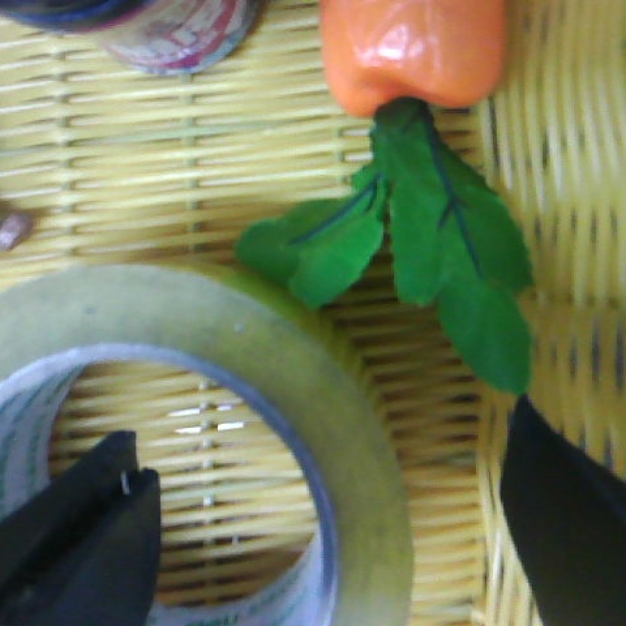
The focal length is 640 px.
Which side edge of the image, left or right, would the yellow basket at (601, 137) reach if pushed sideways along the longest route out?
Left.
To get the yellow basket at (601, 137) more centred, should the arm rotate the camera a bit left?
No.
